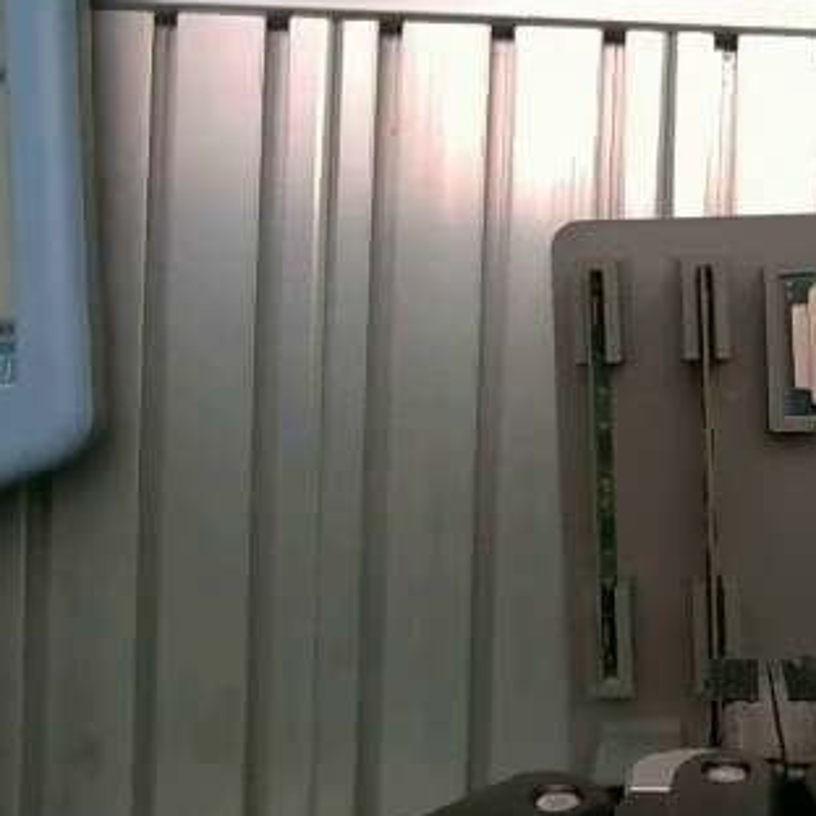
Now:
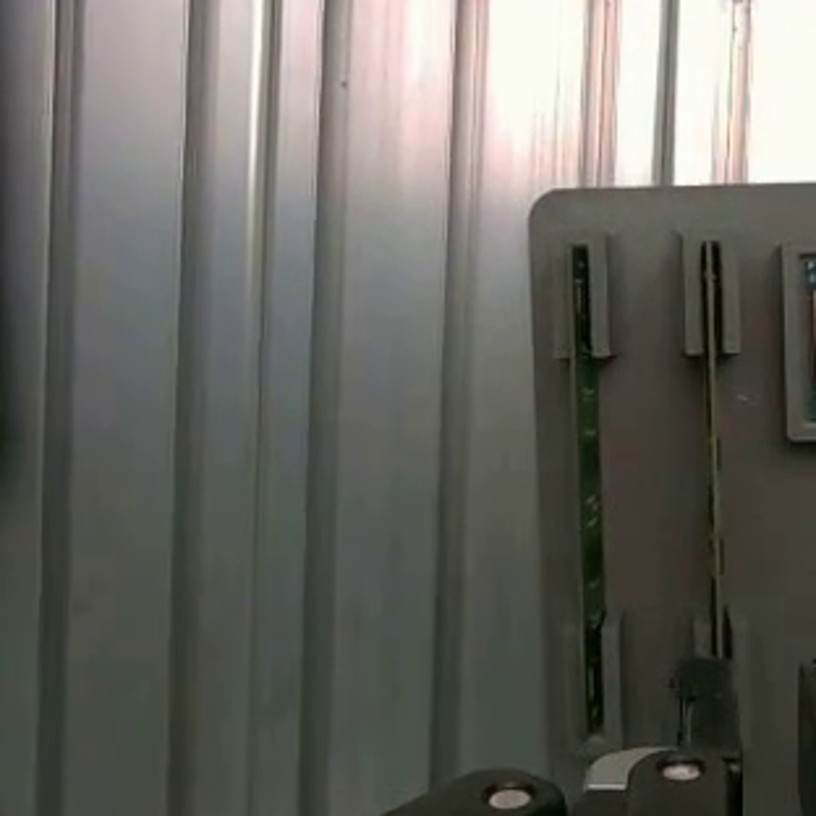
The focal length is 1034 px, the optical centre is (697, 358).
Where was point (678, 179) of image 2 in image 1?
[677, 210]
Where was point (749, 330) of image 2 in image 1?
[737, 339]
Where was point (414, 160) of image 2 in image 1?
[453, 198]
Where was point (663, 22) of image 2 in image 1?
[663, 77]
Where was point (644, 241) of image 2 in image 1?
[649, 265]
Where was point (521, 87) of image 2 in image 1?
[544, 134]
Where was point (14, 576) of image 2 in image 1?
[115, 551]
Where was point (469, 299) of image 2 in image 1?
[500, 314]
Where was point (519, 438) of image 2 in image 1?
[543, 431]
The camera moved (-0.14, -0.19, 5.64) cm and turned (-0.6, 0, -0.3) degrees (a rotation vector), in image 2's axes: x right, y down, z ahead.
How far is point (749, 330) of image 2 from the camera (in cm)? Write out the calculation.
Same point in image 1: (737, 339)
Lens distortion: small
Corrected for the turn = (737, 339) rotated by (0.6, 0, 0.3) degrees = (737, 328)
Shift in x = 737 − 749 = -12 px
Pixels from centre = 737 − 697 = 40 px
Depth = (focal length × move right − pixels from centre × move ahead) ÷ shift = (1034 × (-0.14) − 40 × 5.64) ÷ (-12) = (-144.76 − 225.6) ÷ (-12) = -370.36 ÷ (-12) = 30.9 cm
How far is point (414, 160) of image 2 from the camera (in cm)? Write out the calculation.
Same point in image 1: (453, 198)
Lens distortion: small
Corrected for the turn = (453, 198) rotated by (0.6, 0, 0.3) degrees = (453, 186)
Shift in x = 453 − 414 = 39 px
Pixels from centre = 453 − 697 = -244 px
Depth = (focal length × move right − pixels from centre × move ahead) ÷ shift = (1034 × (-0.14) − (-244) × 5.64) ÷ 39 = (-144.76 − (-1376.16)) ÷ 39 = 1231.4 ÷ 39 = 31.6 cm
